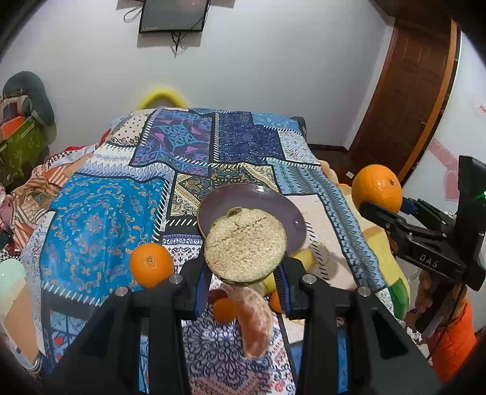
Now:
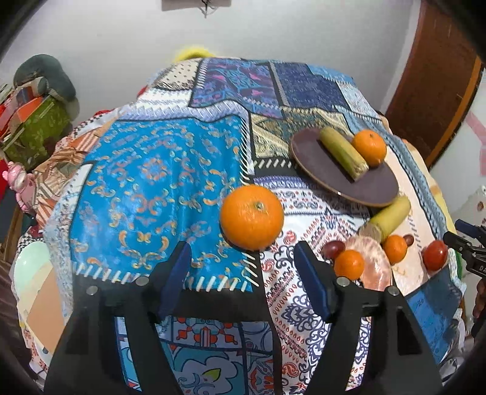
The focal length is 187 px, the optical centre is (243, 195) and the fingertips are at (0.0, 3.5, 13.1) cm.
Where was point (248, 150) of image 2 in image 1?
[165, 209]
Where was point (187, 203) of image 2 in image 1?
[111, 252]
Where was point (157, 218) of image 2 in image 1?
[93, 259]
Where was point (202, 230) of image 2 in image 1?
[121, 271]
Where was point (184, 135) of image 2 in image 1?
[118, 196]
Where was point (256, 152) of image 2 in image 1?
[171, 212]
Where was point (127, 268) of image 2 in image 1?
[74, 289]
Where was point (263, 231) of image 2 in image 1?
[152, 277]
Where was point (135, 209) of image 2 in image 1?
[81, 251]
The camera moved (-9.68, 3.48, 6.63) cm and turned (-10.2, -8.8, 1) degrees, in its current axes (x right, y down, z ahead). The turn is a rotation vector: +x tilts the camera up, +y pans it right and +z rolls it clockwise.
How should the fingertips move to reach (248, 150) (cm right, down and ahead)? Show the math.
In image 1: (165, 209)
Lens distortion: too large to triangulate
Estimated depth ≈ 26.2 cm
Right of the camera ≈ 0.7 cm
Down from the camera ≈ -6.5 cm
From the fingertips = (right, down, depth) − fingertips = (0.7, -6.5, 26.2) − (0.0, 3.5, 13.1) = (0.7, -10.0, 13.1) cm
Is that point where the fingertips would close? no
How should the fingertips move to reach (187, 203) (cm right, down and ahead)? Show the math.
In image 1: (111, 252)
Lens distortion: too large to triangulate
Estimated depth ≈ 18.3 cm
Right of the camera ≈ -5.7 cm
Down from the camera ≈ 0.8 cm
From the fingertips = (right, down, depth) − fingertips = (-5.7, 0.8, 18.3) − (0.0, 3.5, 13.1) = (-5.7, -2.7, 5.2) cm
Is that point where the fingertips would close? no
